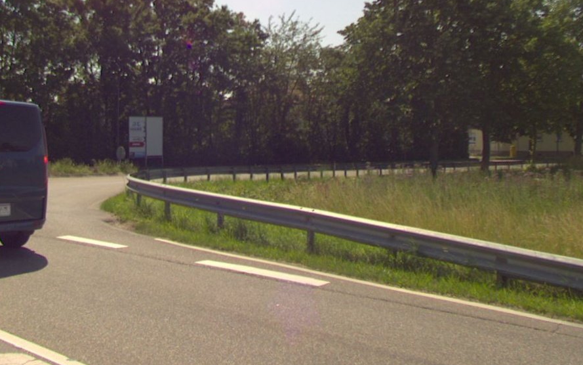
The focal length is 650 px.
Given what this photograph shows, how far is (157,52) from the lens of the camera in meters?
42.3

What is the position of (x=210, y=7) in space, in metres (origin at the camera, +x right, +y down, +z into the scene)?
(-5.75, -12.08, 45.62)

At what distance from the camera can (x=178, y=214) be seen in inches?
480

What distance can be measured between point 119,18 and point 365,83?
15.4 m

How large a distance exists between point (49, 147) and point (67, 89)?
31.4 m

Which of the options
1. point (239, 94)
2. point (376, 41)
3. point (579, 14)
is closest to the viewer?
point (376, 41)

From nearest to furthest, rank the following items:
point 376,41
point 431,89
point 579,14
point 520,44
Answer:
point 376,41 → point 431,89 → point 520,44 → point 579,14

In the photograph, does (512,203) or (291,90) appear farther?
(291,90)

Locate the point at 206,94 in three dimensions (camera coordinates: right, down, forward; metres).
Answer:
(-6.14, -6.19, 46.95)

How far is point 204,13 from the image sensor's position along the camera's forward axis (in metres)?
42.3

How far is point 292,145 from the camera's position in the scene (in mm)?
51865

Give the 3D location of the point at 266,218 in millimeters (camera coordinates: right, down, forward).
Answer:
(-375, 509, 9618)

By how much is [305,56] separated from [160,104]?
48.0 feet

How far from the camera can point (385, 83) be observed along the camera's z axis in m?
39.7

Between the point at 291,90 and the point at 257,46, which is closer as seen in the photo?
the point at 257,46

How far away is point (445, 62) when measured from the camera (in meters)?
36.7

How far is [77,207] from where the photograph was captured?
7310 millimetres

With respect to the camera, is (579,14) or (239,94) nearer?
(239,94)

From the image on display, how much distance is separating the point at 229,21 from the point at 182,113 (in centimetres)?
702

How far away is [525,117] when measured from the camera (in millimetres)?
44243

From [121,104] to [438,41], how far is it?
19.4 m

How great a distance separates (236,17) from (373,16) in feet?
44.7

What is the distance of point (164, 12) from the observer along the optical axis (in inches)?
1630
